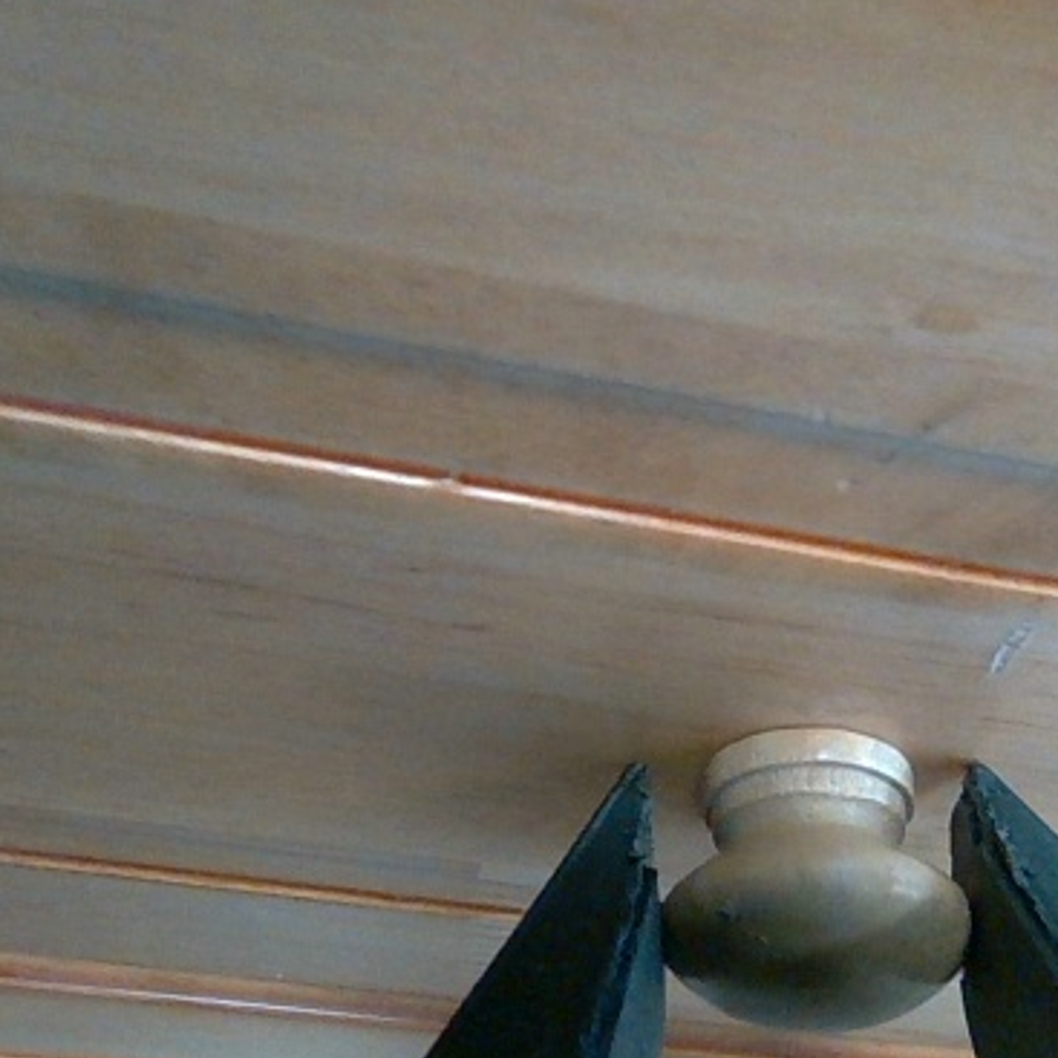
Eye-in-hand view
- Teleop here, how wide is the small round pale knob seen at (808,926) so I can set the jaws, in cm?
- 2.0 cm
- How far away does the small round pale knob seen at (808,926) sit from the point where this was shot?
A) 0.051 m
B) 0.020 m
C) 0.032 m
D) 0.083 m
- D
